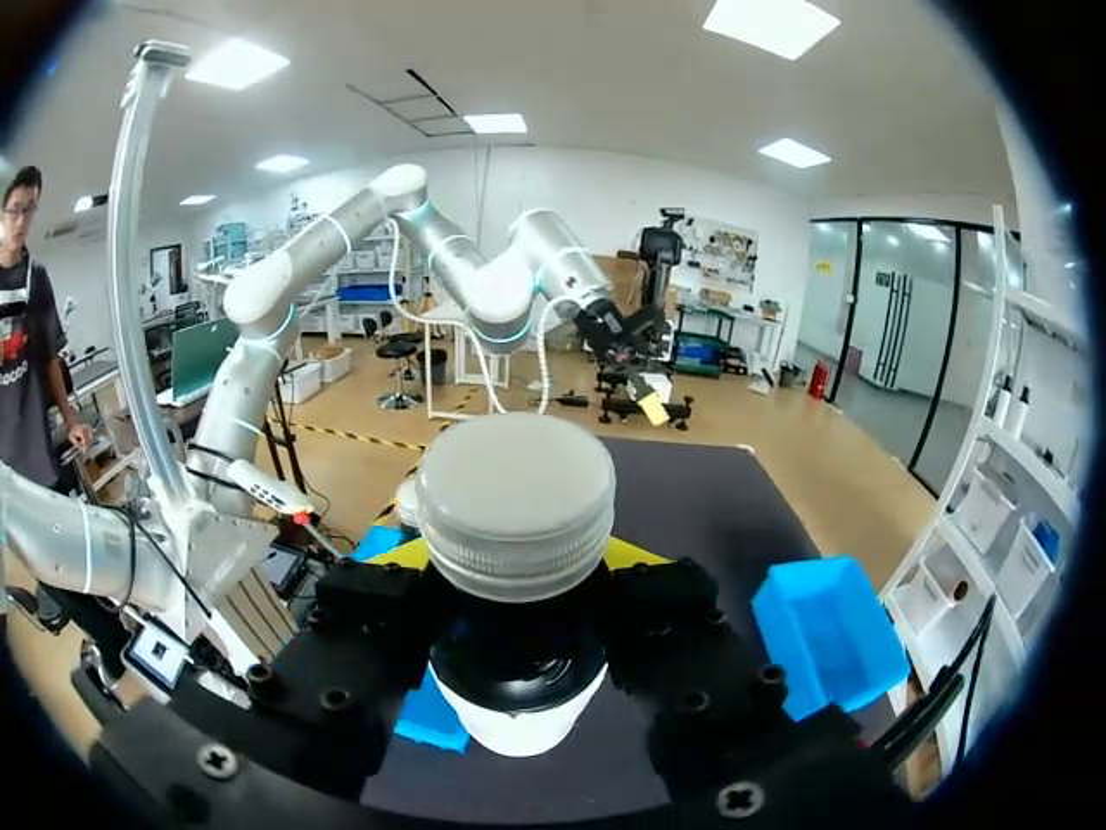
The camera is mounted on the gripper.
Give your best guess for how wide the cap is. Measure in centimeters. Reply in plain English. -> That'd be about 4 cm.
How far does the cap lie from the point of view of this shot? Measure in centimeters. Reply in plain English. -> It's about 7 cm away.
